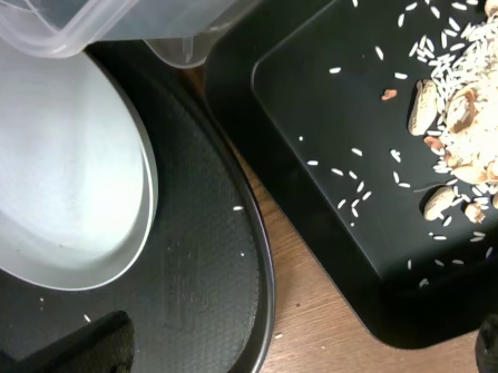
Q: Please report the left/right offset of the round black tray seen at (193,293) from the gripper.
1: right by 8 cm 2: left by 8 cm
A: 2
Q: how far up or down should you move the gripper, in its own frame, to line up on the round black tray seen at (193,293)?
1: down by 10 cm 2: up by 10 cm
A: 1
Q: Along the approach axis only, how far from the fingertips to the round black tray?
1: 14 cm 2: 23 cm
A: 1
